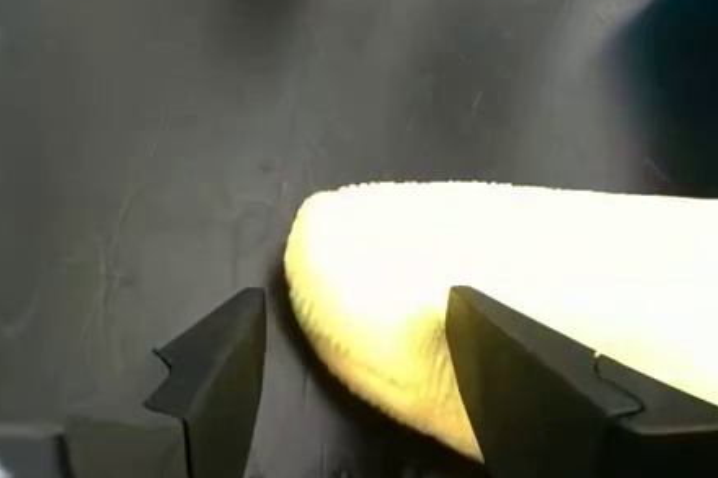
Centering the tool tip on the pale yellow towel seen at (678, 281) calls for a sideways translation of 7 cm right.
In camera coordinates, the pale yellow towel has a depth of 11 cm.
